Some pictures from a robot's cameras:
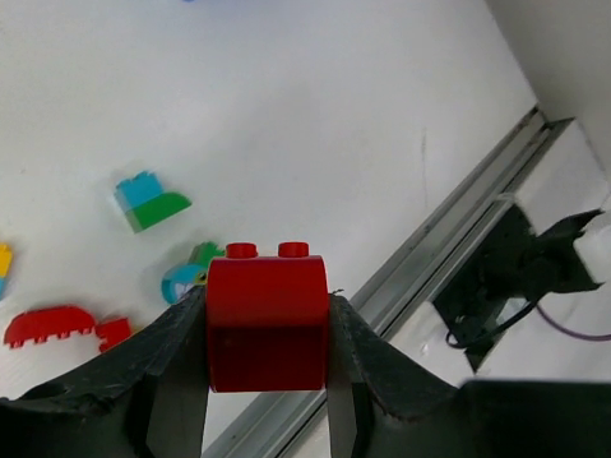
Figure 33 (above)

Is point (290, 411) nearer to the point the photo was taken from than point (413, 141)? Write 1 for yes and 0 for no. 1
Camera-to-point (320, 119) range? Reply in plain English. The camera is 53.5 centimeters from point (320, 119).
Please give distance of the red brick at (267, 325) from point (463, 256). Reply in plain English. ~52.1 centimeters
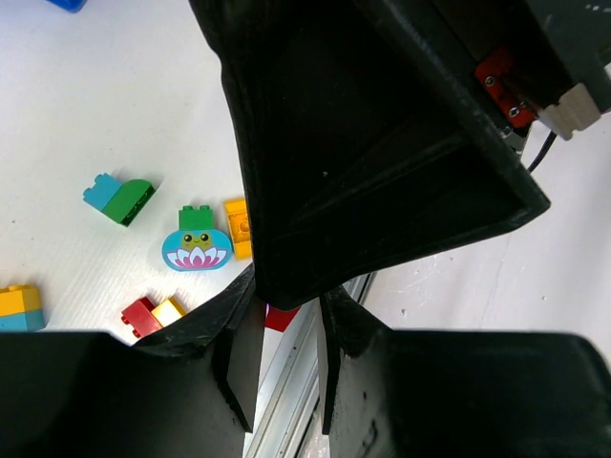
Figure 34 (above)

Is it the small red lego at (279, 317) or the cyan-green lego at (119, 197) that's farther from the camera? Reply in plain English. My answer is the cyan-green lego.
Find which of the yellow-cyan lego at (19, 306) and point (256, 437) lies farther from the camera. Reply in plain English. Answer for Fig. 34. The farther one is point (256, 437).
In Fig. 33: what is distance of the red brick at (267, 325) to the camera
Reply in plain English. It's 13.0 centimeters away.
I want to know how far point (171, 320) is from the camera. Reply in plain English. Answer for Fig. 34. Depth: 34.1 centimeters.
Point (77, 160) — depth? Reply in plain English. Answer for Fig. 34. About 36.2 centimeters from the camera.
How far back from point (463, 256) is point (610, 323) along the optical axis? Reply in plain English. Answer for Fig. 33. Point (610, 323) is 15.5 centimeters farther back.
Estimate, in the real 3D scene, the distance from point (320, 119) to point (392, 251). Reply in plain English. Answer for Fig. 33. They're about 16.6 centimeters apart.
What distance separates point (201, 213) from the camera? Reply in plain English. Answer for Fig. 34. Looks like 35.5 centimeters.
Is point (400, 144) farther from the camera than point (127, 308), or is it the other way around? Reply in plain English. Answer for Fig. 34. Point (127, 308) sits farther back.
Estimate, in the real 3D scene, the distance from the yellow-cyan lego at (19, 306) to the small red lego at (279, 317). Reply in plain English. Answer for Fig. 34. Best guess: 29.0 centimeters.
